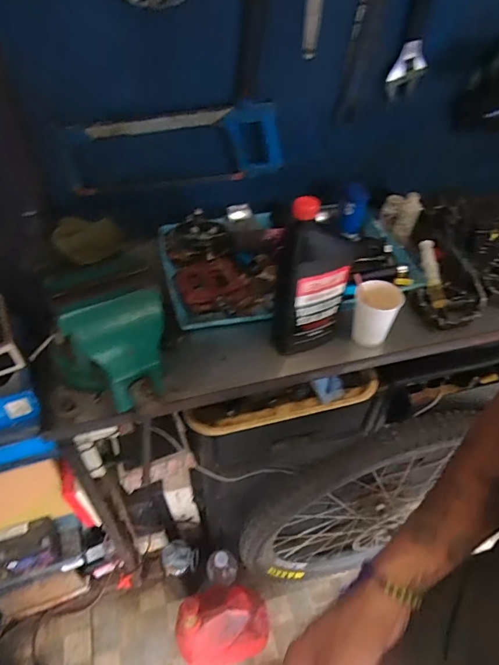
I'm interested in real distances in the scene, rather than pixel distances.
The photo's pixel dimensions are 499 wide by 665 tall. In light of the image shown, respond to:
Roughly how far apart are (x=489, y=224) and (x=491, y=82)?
298 mm

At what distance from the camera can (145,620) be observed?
1.196 m

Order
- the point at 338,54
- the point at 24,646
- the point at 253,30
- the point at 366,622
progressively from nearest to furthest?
1. the point at 366,622
2. the point at 253,30
3. the point at 338,54
4. the point at 24,646

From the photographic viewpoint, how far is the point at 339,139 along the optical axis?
86.0 cm

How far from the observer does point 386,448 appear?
816 mm

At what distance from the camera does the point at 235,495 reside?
99.9 cm

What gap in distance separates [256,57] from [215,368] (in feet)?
1.582

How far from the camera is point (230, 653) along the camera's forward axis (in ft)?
3.397

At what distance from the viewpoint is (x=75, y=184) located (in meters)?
0.760

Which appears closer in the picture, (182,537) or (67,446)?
(67,446)

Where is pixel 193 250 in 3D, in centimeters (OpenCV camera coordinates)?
(-10.4, -15.2, 80.6)

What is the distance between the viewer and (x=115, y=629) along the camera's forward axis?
125.0cm

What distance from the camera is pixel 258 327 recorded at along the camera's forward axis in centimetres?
73.5

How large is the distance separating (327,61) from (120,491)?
0.975 meters

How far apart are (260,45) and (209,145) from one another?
0.591 feet

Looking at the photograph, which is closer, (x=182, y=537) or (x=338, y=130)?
(x=338, y=130)

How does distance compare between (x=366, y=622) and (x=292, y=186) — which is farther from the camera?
(x=292, y=186)

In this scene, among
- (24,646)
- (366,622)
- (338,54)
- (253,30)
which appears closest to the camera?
(366,622)

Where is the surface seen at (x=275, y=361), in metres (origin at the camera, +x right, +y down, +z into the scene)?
(0.043, 0.046, 0.700)

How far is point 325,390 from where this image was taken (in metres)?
0.790

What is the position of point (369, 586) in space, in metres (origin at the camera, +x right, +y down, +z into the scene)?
(0.102, 0.216, 0.369)

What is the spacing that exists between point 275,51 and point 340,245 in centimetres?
33.3

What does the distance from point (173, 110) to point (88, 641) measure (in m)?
1.322
